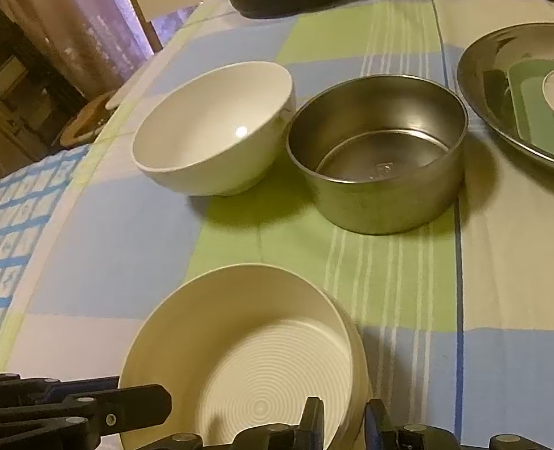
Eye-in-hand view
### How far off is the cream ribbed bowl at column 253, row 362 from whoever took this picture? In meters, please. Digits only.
0.193

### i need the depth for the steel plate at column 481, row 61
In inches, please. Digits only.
11.3

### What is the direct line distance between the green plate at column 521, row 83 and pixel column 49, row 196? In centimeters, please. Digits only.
111.9

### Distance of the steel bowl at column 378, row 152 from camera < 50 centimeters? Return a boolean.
true

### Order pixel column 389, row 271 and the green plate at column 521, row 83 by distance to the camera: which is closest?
pixel column 389, row 271

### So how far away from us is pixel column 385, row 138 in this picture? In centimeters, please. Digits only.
29.4

